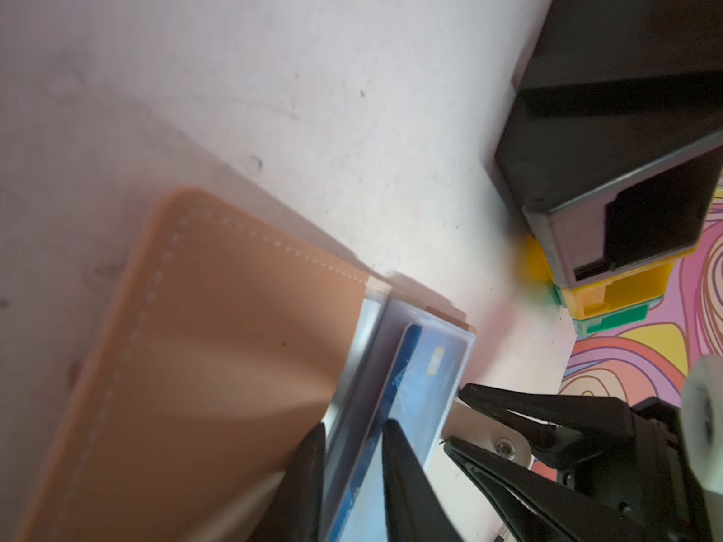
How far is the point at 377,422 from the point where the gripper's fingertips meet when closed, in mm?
10

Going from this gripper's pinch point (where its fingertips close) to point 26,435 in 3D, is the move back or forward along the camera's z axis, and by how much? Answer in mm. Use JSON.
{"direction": "back", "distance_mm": 48}

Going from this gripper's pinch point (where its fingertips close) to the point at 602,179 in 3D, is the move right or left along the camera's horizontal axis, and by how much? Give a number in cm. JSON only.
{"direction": "right", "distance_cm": 8.6}

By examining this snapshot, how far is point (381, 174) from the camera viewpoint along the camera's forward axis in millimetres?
83

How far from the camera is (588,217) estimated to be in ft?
0.41

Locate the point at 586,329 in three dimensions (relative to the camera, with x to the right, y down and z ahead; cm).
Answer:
(26.5, 6.4, 36.6)

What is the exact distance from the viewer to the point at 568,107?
4.82 inches

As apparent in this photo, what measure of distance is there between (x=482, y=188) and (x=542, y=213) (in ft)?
0.09

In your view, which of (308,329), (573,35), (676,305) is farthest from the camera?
(676,305)

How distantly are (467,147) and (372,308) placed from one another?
0.07m

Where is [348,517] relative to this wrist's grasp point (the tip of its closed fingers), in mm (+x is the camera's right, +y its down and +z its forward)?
(-1, 27, 7)

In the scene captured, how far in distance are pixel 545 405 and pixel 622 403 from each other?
0.119 ft

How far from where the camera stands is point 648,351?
65.4 centimetres

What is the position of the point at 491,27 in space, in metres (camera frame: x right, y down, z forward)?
(0.046, -0.080, 0.107)

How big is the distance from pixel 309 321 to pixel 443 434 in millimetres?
144

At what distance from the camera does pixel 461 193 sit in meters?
0.12

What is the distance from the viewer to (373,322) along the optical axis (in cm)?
9.7

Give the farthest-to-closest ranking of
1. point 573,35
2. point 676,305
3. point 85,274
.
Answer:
1. point 676,305
2. point 573,35
3. point 85,274

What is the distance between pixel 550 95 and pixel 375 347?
0.388 feet

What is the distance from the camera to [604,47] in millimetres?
120

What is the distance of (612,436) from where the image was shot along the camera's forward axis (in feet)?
0.51

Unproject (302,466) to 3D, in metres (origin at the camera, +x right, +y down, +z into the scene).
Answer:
(-0.014, 0.044, 0.073)

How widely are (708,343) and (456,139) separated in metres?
0.83

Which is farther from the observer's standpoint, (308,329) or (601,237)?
(601,237)

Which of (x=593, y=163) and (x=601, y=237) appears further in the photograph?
(x=601, y=237)

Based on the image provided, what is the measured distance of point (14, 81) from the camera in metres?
0.04

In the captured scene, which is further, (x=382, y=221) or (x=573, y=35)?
(x=573, y=35)
